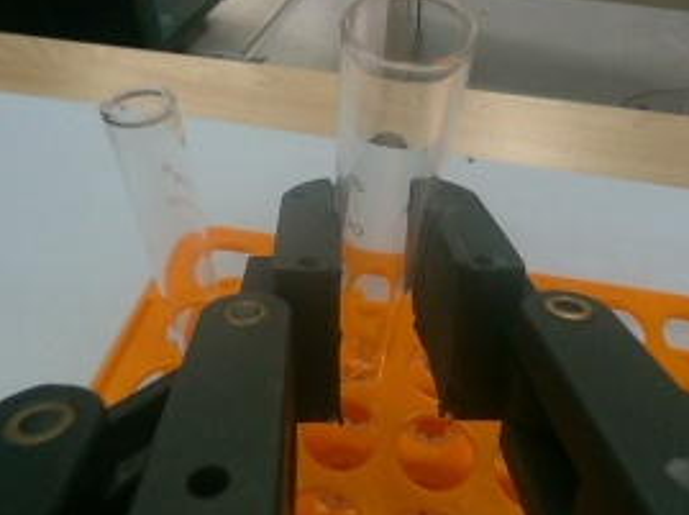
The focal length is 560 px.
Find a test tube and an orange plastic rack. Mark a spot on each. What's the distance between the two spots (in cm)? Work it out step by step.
Test tube: pixel (142, 114), depth ≈ 11.1 cm
Orange plastic rack: pixel (400, 470), depth ≈ 12.7 cm
Difference in the image plane ≈ 9.4 cm
Depth difference = 12.7 − 11.1 = 1.6 cm
Distance = √(difference in the image plane² + depth difference²) = √(9.4² + 1.6²) = 9.5 cm
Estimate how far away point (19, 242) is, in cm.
24.5
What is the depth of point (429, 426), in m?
0.137
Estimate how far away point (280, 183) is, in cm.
27.2
